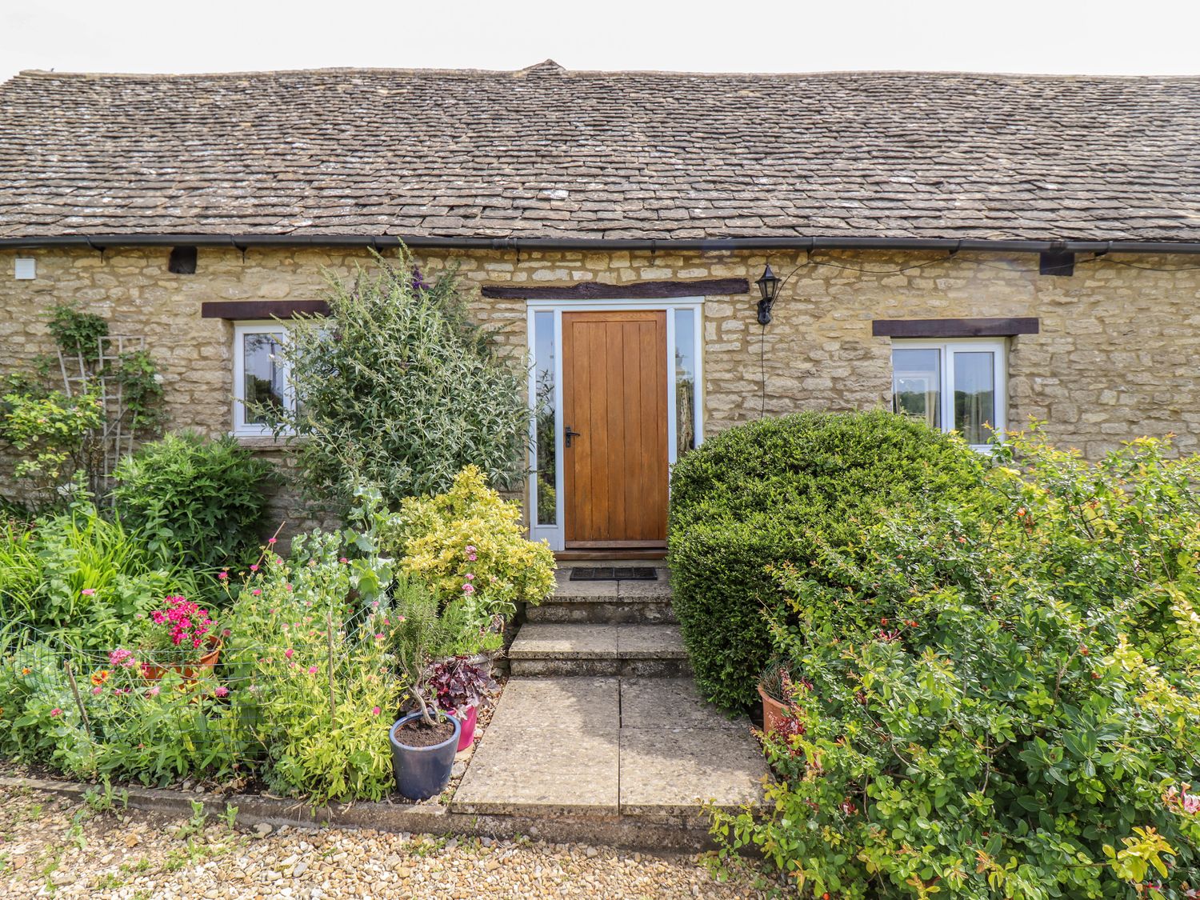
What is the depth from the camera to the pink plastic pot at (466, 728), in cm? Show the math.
Opposite edges: (470, 704), (463, 751)
Real size across the line of sight ~ 26.3 cm
Size in pixels = sqrt((470 - 463)**2 + (751 - 704)**2) = 48 px
Focal length ~ 600 px
Depth = focal length * real size / size in pixels = 600 * 26.3 / 48 = 328.8 cm
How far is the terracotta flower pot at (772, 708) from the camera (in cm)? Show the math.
Opposite edges: (761, 683), (768, 733)
Real size across the line of sight ~ 26.8 cm
Size in pixels = sqrt((768 - 761)**2 + (733 - 683)**2) = 50 px
Depth = focal length * real size / size in pixels = 600 * 26.8 / 50 = 321.6 cm
